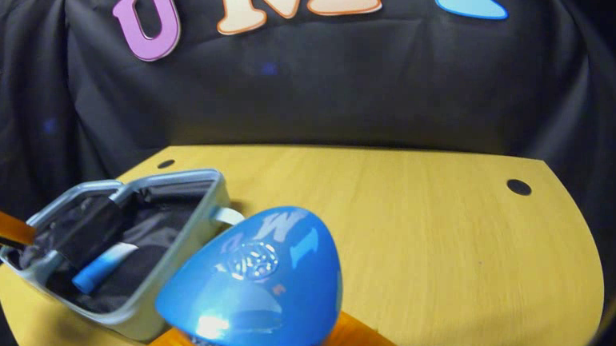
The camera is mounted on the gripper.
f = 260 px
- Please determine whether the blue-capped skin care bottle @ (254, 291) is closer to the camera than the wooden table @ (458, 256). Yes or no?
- Yes.
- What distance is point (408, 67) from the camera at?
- 462 mm.
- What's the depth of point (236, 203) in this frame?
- 457 mm.
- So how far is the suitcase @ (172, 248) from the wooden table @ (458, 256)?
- 352 mm.
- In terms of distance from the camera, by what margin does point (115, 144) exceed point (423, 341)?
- 676 mm.
